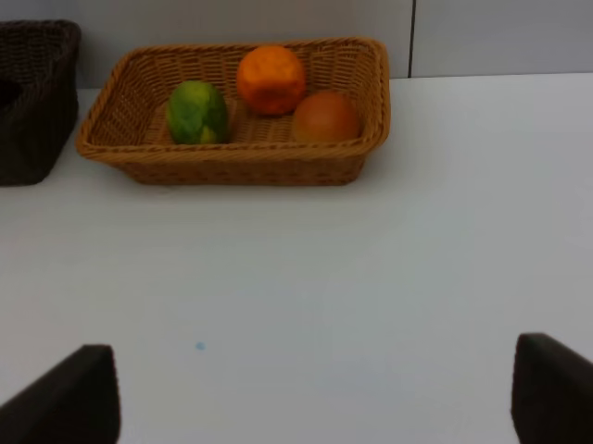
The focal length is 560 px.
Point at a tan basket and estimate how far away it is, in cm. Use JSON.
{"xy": [124, 133], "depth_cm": 57.9}
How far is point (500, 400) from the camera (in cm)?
38.8
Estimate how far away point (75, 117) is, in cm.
62.2
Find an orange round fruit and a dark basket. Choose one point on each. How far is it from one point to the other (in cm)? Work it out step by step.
Orange round fruit: at (271, 74), depth: about 56.6 cm
Dark basket: at (38, 50), depth: about 60.0 cm
Difference in the image plane: about 25.1 cm
Depth difference = 60.0 - 56.6 = 3.4 cm
Straight-line distance = sqrt(difference in the image plane^2 + depth difference^2) = sqrt(25.1^2 + 3.4^2) = 25.3 cm
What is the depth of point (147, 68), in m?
0.616
